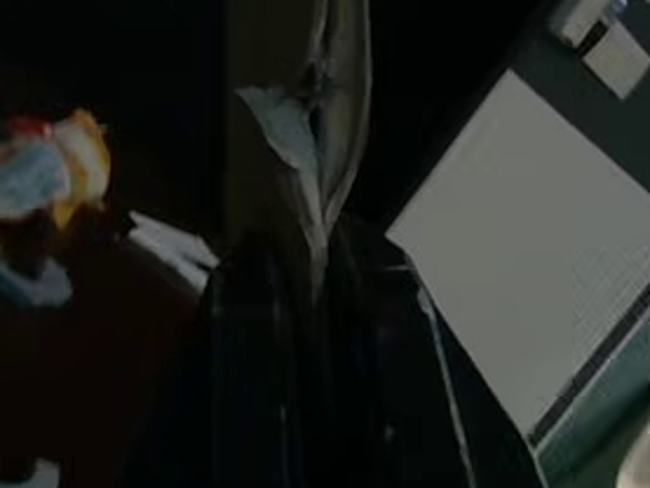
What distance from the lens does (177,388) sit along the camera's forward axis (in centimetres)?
7.6

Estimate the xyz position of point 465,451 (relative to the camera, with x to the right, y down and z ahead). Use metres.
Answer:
(0.010, 0.015, 0.073)

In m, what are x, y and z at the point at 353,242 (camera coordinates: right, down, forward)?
(0.002, 0.000, 0.088)

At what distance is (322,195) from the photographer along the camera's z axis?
90mm

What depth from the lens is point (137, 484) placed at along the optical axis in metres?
0.071

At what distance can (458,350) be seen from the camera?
0.264 ft

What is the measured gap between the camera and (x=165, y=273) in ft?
2.278

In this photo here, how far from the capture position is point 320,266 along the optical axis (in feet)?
0.284

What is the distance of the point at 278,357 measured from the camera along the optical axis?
0.253ft

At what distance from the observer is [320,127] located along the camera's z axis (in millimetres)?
93

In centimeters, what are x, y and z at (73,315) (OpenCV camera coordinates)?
(-14.0, 4.0, 52.8)

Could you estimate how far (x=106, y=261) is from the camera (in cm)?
64.2
